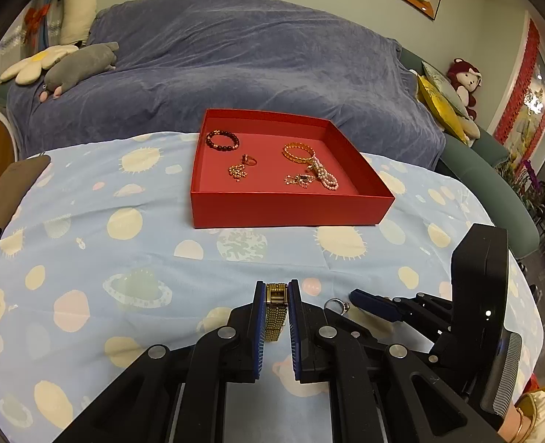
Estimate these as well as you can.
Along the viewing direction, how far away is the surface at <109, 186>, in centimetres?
24.9cm.
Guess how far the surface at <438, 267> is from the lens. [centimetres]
26.5cm.
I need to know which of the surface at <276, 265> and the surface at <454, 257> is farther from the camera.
The surface at <276, 265>.
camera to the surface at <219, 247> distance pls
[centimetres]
22.3cm.
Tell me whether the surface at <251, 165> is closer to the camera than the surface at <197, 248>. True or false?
False.
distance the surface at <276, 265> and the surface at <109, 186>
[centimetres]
24.5cm.
